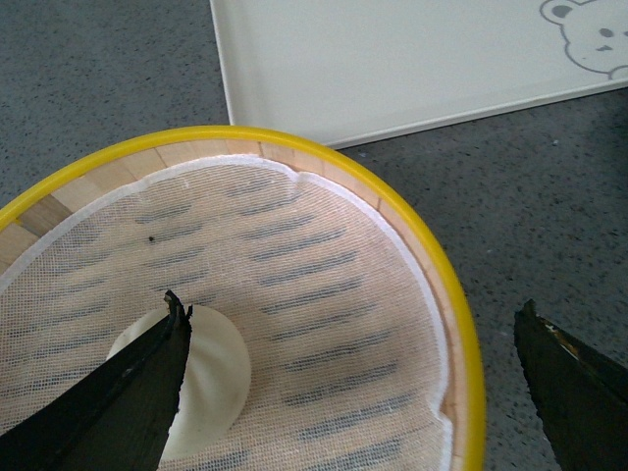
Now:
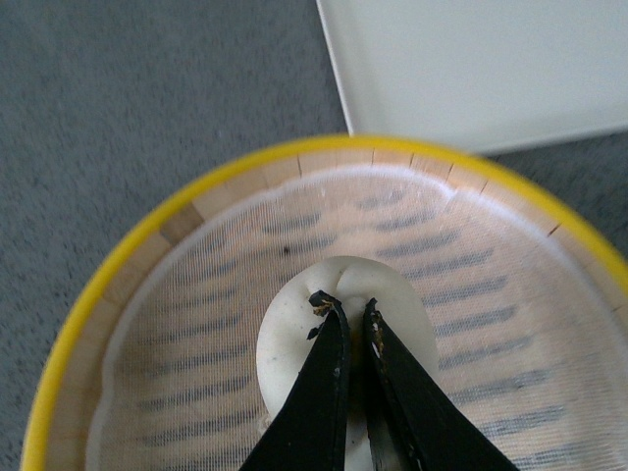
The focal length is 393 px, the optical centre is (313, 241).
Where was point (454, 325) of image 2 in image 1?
[301, 298]
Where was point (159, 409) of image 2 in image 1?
[13, 394]
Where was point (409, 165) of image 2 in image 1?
[260, 153]
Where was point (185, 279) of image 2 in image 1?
[52, 270]
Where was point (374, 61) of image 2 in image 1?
[264, 63]
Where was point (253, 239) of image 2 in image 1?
[121, 230]
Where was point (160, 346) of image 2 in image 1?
[21, 335]
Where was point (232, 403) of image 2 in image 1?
hidden
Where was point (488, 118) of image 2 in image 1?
[365, 111]
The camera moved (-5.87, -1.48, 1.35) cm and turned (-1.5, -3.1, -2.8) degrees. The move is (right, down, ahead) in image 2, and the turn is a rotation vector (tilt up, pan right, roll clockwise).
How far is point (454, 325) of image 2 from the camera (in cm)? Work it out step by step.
Same point in image 1: (301, 298)
Lens distortion: small
Without the rotation = (301, 298) rotated by (1.5, 3.1, 2.8) degrees = (320, 287)
Parallax in x = 320 - 454 = -134 px
Pixels from centre = 320 - 313 = 7 px
Depth = (focal length · move right - pixels from centre · move ahead) / parallax = (393 · (-5.87) - 7 · 1.35) / (-134) = (-2306.91 - 9.45) / (-134) = -2316.36 / (-134) = 17.3 cm
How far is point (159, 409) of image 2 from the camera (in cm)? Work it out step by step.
Same point in image 1: (13, 394)
Lens distortion: small
Without the rotation = (13, 394) rotated by (1.5, 3.1, 2.8) degrees = (41, 363)
Parallax in x = 41 - 159 = -118 px
Pixels from centre = 41 - 313 = -272 px
Depth = (focal length · move right - pixels from centre · move ahead) / parallax = (393 · (-5.87) - (-272) · 1.35) / (-118) = (-2306.91 - (-367.2)) / (-118) = -1939.71 / (-118) = 16.4 cm
